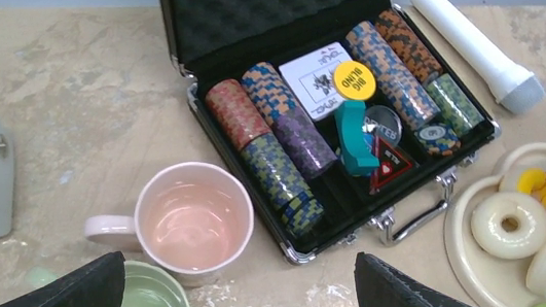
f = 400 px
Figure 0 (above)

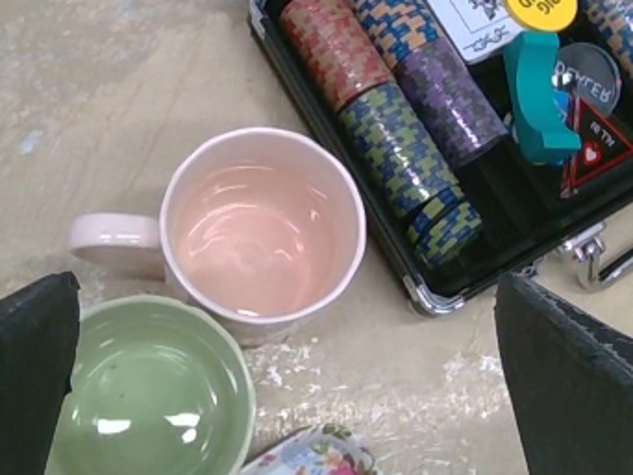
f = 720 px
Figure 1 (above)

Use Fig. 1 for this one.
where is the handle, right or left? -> left
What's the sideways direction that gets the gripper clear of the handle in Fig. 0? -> right
